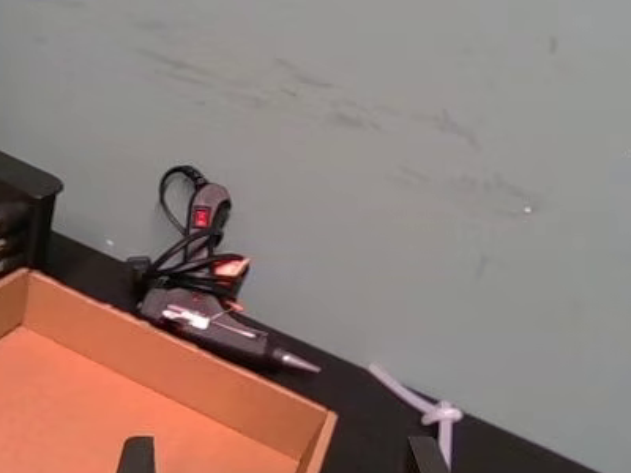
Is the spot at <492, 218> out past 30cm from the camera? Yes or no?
Yes.
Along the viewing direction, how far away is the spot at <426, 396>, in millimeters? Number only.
437
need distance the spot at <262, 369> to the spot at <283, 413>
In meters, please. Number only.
0.071
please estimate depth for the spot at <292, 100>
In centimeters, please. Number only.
39.5
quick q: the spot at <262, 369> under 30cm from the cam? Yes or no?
No.
